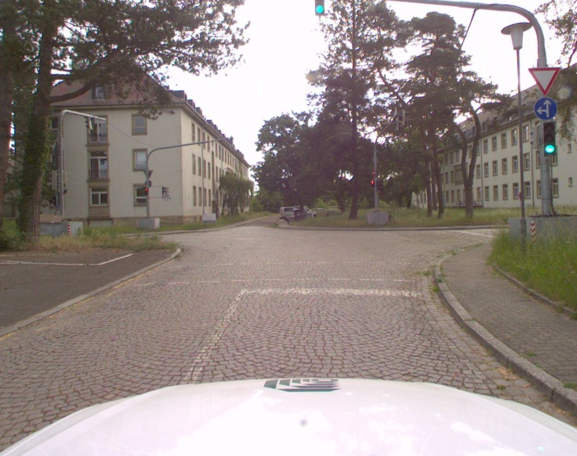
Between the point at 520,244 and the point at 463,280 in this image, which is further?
the point at 520,244

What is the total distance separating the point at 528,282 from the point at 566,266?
1149 millimetres

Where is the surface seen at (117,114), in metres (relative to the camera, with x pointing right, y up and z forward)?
(-16.87, 11.14, 44.68)

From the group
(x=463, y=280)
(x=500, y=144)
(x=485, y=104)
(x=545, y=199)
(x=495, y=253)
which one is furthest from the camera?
(x=500, y=144)

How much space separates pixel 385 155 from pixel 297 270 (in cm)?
3196

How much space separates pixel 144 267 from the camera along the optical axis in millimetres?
12601

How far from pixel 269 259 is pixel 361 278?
4141 millimetres

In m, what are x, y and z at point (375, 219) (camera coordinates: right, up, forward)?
(6.43, 0.66, 33.21)

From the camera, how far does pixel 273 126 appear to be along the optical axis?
178ft

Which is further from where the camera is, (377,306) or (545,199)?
(545,199)

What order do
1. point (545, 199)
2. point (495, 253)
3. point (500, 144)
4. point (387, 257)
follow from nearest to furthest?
point (495, 253)
point (387, 257)
point (545, 199)
point (500, 144)

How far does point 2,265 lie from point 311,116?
3176 cm

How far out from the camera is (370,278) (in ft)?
31.9

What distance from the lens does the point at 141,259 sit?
1442 centimetres

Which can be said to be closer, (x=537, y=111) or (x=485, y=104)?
(x=537, y=111)

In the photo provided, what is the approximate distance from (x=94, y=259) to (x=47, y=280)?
4.08 meters

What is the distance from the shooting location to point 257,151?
55624 millimetres

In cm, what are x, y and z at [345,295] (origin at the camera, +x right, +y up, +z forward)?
(100, -114, 788)

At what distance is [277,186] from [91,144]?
20298 mm

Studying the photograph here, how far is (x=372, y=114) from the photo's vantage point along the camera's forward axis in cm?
3416

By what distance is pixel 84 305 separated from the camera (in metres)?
8.03

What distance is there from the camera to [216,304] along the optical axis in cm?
729

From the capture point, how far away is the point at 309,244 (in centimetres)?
1888
